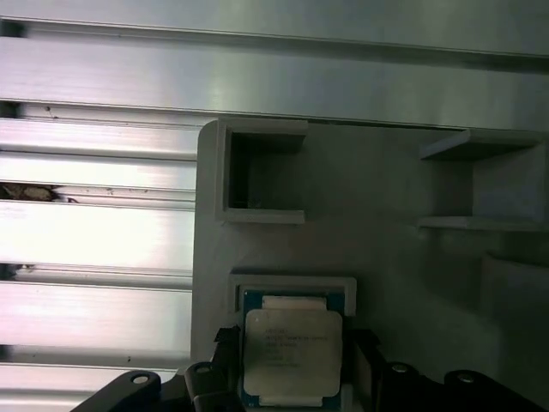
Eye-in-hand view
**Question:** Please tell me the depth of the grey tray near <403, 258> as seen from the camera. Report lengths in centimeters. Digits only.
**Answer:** 16.4

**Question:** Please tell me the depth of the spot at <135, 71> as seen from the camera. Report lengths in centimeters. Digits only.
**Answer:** 16.6

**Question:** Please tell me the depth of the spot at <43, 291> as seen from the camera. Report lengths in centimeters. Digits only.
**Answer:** 16.6

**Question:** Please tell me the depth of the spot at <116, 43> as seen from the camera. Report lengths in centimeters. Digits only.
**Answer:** 16.7

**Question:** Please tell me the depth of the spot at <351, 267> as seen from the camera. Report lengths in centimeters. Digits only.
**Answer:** 16.4

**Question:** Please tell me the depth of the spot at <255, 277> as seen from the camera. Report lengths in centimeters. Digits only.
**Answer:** 15.1

